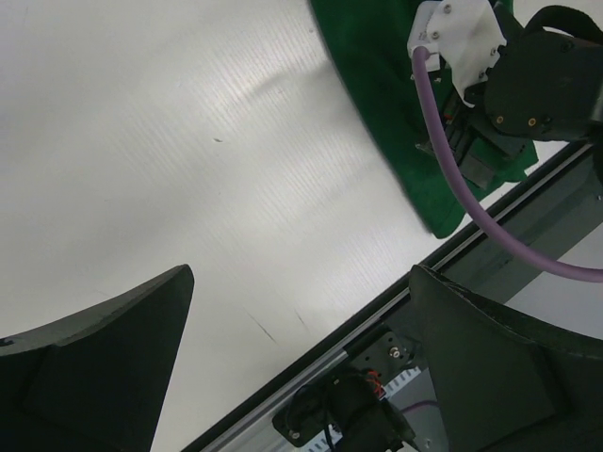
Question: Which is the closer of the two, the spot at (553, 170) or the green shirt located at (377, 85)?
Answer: The green shirt located at (377, 85).

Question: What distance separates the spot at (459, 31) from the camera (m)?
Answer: About 0.273 m.

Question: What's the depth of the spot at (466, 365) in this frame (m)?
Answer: About 0.099 m.

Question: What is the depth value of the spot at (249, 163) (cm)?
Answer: About 36.0 cm.

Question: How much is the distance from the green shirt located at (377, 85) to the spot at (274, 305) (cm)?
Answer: About 26.1 cm.

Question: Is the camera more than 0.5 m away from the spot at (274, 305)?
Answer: No.

